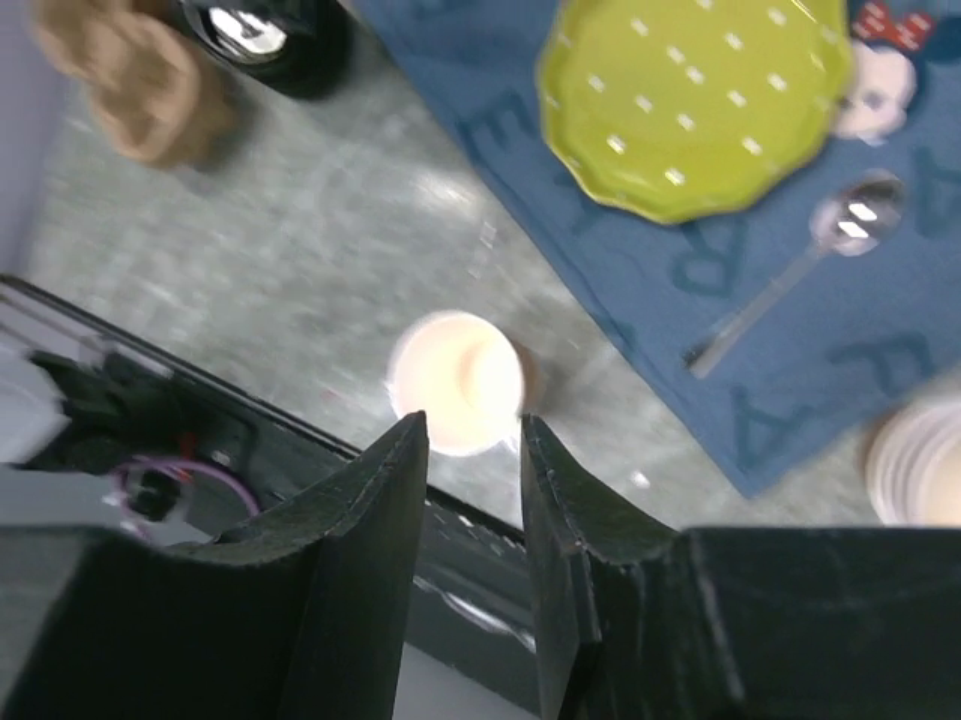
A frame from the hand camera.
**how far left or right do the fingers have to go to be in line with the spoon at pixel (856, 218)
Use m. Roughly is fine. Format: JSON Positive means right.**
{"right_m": 0.23}

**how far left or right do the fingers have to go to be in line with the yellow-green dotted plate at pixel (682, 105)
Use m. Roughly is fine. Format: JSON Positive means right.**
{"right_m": 0.13}

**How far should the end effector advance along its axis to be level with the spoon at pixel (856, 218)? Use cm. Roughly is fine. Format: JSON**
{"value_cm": 22}

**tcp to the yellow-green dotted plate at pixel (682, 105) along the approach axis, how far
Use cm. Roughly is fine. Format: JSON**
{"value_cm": 31}

